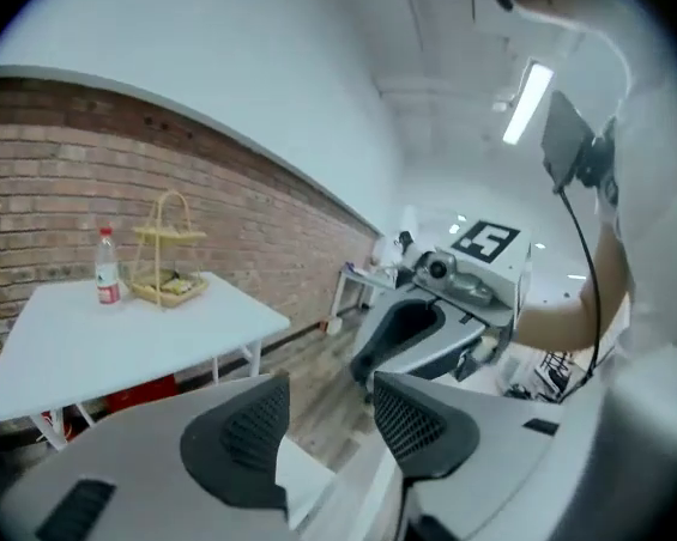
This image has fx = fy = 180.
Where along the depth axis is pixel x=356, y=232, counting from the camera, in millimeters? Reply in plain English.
In camera coordinates, pixel x=356, y=232 has a depth of 2391 millimeters.
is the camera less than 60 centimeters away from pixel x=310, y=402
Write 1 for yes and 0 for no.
0
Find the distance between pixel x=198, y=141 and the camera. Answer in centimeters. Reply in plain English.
Pixel x=198, y=141 lies at roughly 59.6 centimeters from the camera.
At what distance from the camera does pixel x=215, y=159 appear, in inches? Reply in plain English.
Seen from the camera, pixel x=215, y=159 lies at a depth of 27.4 inches.
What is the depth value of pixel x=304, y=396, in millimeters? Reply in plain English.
Pixel x=304, y=396 is at a depth of 1084 millimeters.
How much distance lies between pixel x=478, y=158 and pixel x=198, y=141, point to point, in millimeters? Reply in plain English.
The 3D distance between pixel x=478, y=158 and pixel x=198, y=141 comes to 3697 millimeters.
